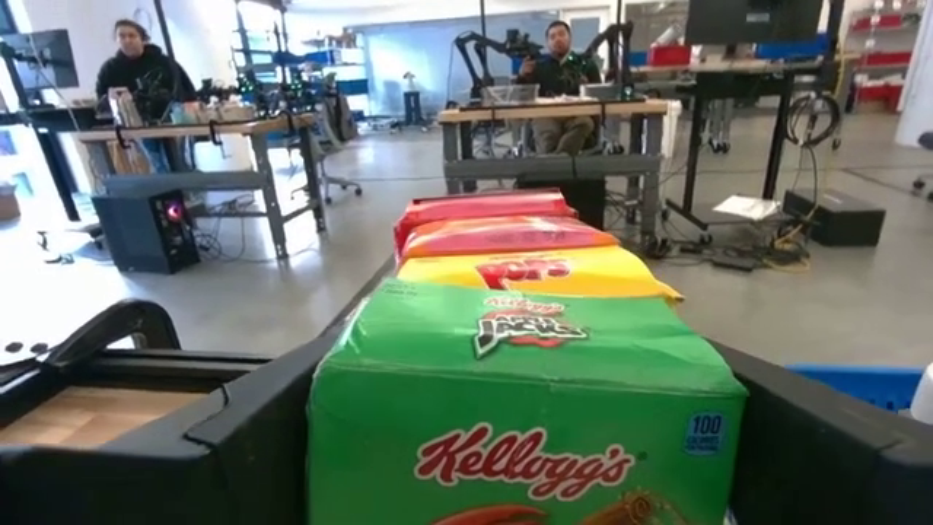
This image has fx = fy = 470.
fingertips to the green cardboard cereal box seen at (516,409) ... 0.035 metres
